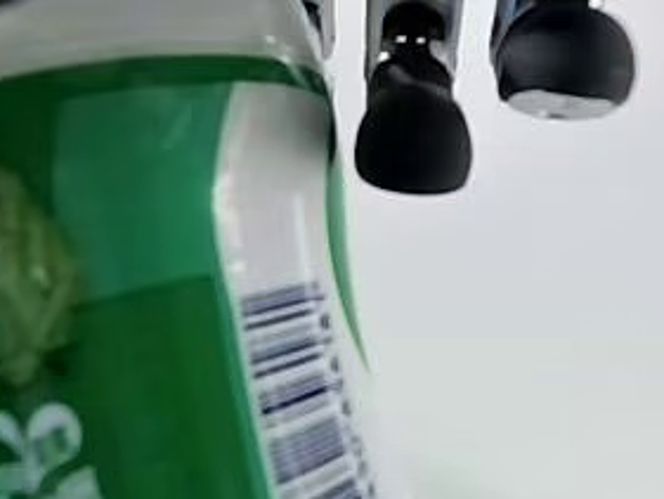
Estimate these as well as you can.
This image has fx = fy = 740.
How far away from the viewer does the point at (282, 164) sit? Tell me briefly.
3.4 inches.

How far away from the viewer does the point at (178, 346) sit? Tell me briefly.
3.1 inches.

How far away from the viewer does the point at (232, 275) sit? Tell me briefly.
3.2 inches.

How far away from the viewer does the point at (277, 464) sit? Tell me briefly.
3.2 inches.

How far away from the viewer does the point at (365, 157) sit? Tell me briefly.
4.6 inches.

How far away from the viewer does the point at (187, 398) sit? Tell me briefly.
3.2 inches.

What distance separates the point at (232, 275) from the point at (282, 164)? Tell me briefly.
0.6 inches

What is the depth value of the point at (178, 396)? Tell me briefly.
About 3.2 inches from the camera.

